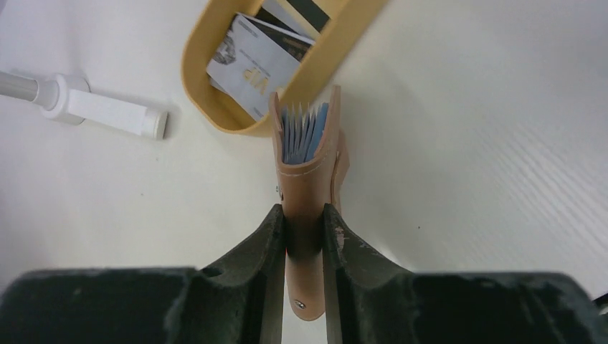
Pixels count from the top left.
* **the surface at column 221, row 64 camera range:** 249 mm
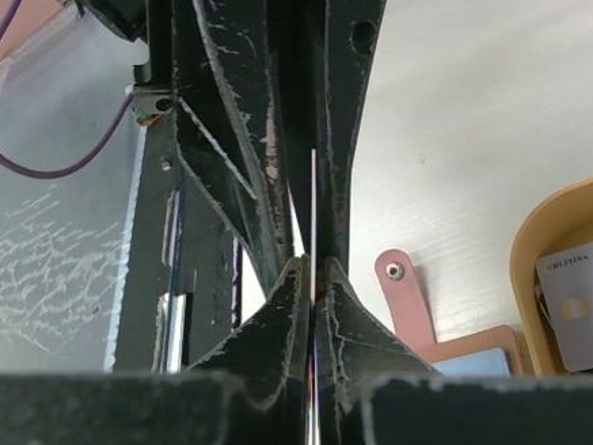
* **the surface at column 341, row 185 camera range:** 166 mm
